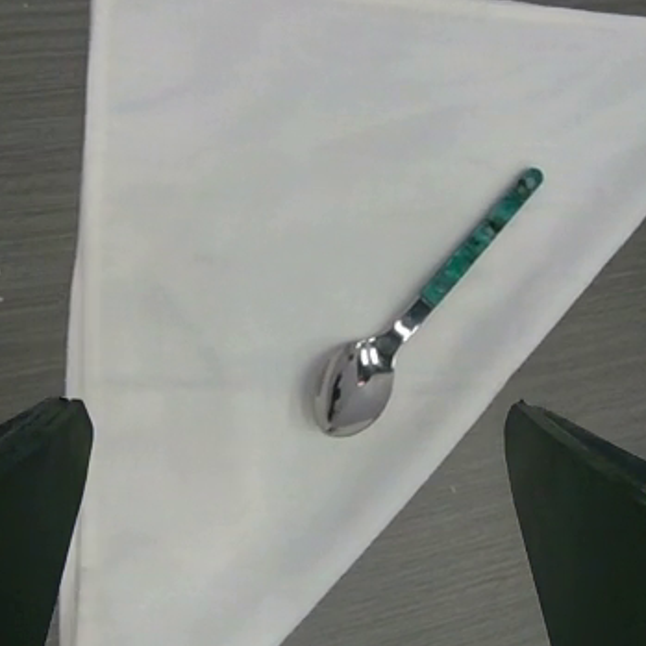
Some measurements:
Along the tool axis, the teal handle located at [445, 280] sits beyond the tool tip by 20.8 cm.
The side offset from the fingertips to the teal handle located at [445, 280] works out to 8.2 cm right.
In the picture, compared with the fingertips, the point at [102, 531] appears lower.
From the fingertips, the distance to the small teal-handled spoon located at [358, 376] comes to 24.8 cm.
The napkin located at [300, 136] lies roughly 30.0 cm from the fingertips.
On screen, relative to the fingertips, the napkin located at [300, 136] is higher.
